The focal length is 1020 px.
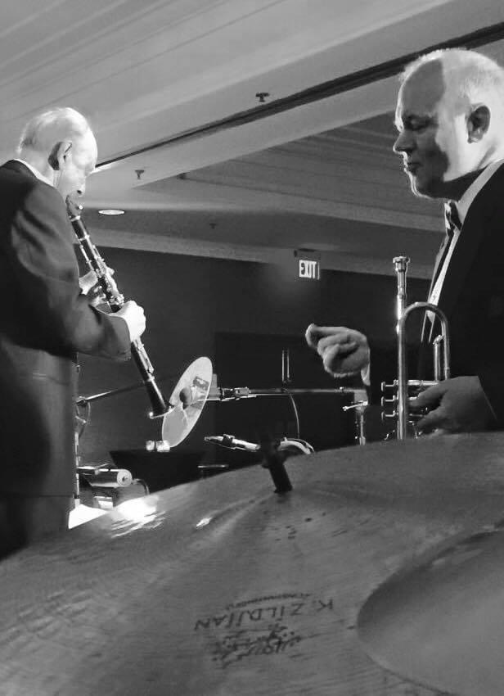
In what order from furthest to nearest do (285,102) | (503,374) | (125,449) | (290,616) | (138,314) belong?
(125,449), (285,102), (138,314), (503,374), (290,616)

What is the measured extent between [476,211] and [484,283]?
114 mm

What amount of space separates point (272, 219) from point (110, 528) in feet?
25.0

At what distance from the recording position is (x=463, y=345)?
155 cm

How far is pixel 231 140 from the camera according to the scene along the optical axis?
573 centimetres

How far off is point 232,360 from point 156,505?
8.67m

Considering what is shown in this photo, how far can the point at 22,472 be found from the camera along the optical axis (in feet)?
6.91

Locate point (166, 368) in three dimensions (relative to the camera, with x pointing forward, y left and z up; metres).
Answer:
(9.07, 0.76, -0.19)

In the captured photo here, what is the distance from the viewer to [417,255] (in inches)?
391

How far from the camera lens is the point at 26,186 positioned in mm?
2180

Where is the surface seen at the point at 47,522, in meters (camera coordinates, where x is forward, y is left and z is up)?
(2.12, 0.42, -0.36)

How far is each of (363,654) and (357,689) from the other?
3 centimetres

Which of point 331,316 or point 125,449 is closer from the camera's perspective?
point 125,449

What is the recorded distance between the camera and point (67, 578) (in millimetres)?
700

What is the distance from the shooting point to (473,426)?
1.28m

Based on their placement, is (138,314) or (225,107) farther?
(225,107)

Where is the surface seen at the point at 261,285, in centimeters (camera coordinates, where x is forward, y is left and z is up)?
(969, -9, 59)

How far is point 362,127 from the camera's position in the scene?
6.95 meters

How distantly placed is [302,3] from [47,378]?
2627mm

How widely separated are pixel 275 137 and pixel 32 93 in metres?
1.34

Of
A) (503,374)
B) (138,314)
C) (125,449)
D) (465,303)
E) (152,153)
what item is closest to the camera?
(503,374)

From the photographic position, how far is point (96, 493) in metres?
4.66

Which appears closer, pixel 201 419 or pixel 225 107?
pixel 225 107
